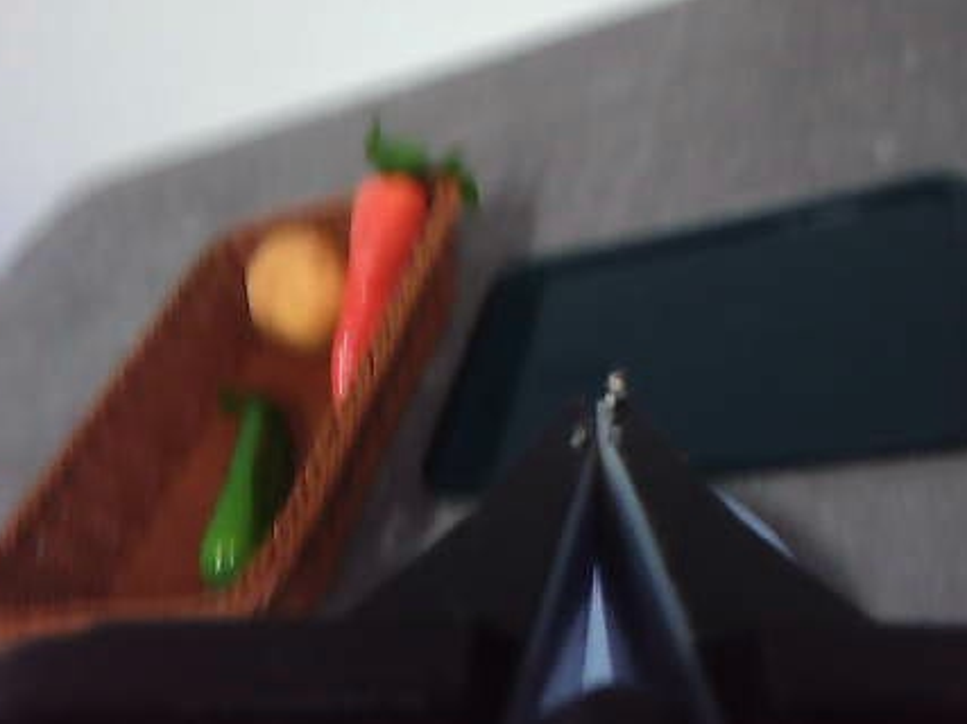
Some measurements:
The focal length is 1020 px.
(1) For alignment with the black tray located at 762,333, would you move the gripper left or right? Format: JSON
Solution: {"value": "right"}
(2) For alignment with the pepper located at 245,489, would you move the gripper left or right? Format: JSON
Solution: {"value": "left"}
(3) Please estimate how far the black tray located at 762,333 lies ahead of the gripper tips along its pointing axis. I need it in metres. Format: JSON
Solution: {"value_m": 0.310}
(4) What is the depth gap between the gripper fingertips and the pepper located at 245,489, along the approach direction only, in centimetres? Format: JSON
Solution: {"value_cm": 29.9}
